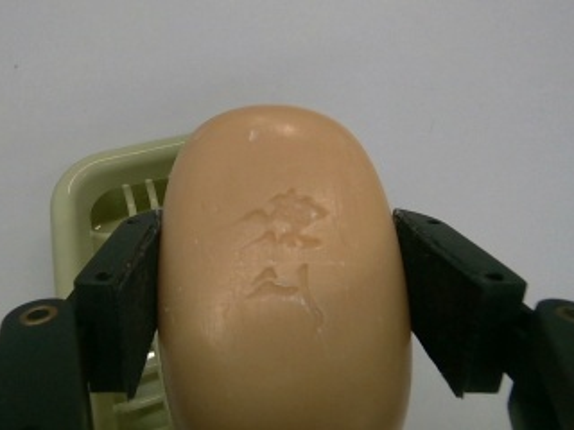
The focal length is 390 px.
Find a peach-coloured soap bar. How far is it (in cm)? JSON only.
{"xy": [282, 310], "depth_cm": 7.3}
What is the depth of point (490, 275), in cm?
6.8
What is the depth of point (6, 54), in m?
0.203
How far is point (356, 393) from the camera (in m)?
0.071
